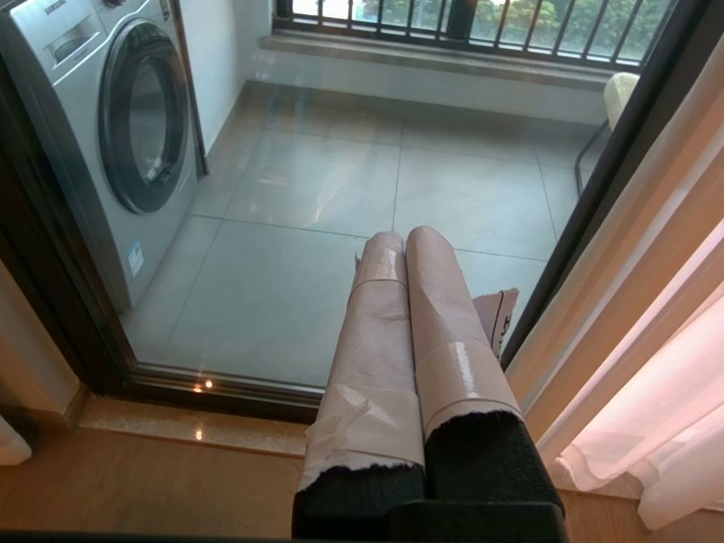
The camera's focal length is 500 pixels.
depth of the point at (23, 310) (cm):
89
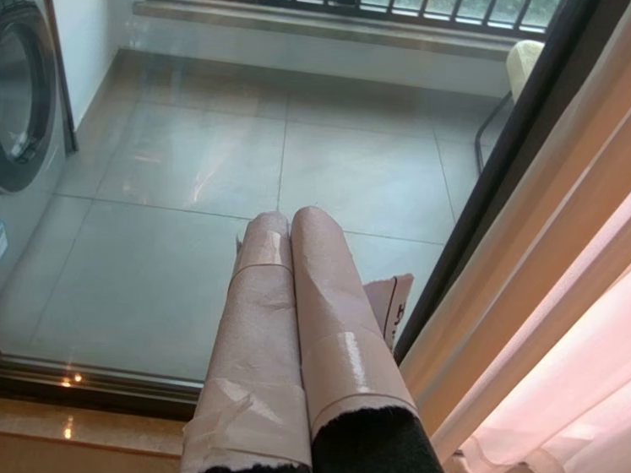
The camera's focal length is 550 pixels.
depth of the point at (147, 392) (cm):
102
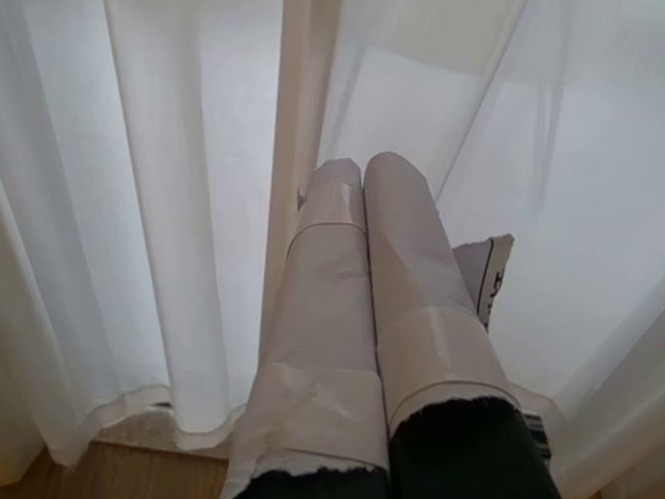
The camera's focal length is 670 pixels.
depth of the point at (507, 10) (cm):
51
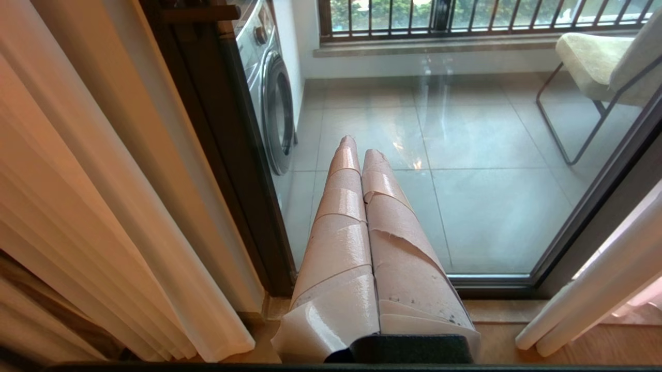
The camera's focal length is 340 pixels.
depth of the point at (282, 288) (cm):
118
